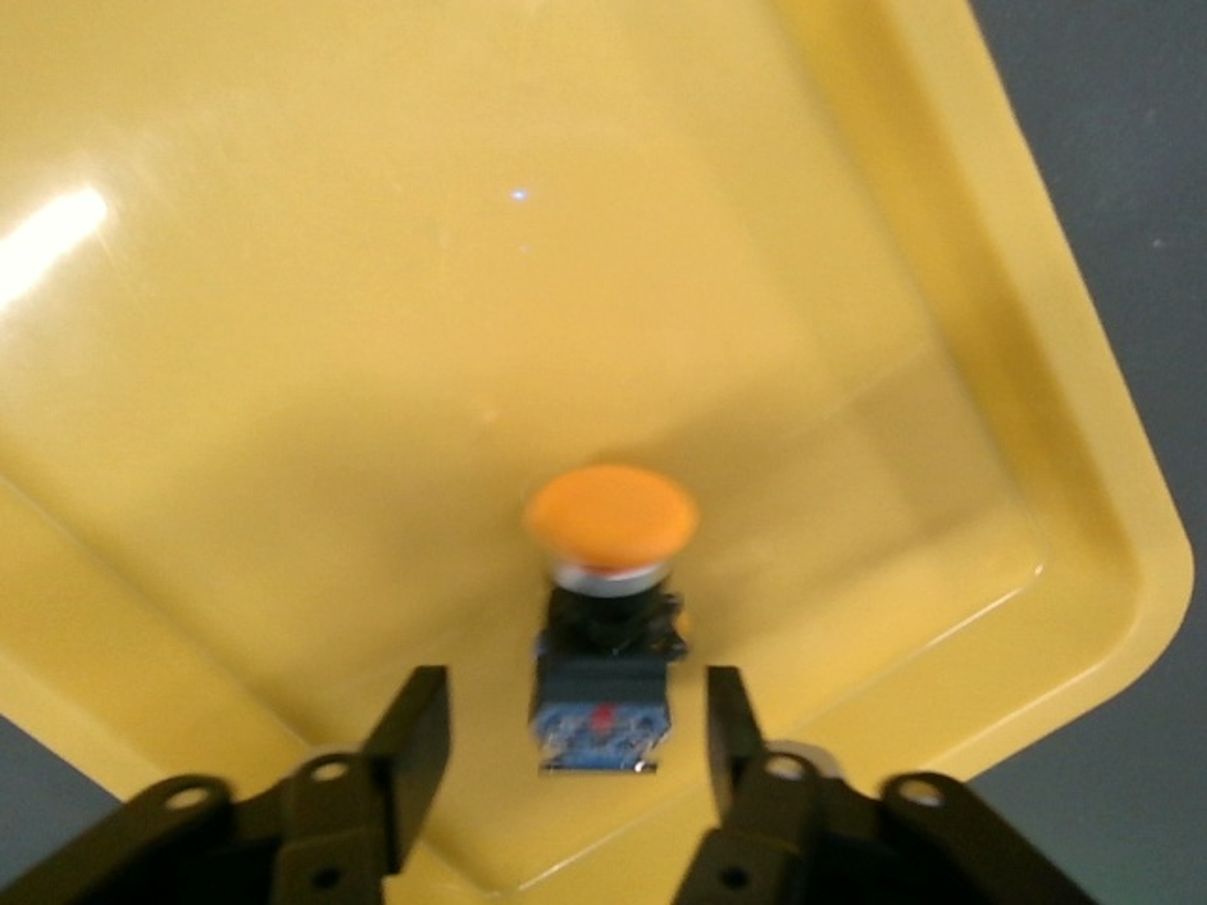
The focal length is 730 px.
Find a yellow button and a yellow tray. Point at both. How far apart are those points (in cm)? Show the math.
Yellow button: at (600, 517), depth ≈ 16.2 cm
Yellow tray: at (366, 264), depth ≈ 17.0 cm
Offset in the image plane ≈ 8.0 cm
Depth offset = 17.0 − 16.2 = 0.8 cm
Total distance = √(offset in the image plane² + depth offset²) = √(8.0² + 0.8²) = 8.0 cm
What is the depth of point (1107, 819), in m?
0.264
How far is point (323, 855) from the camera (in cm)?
8.7
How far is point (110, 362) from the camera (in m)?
0.171
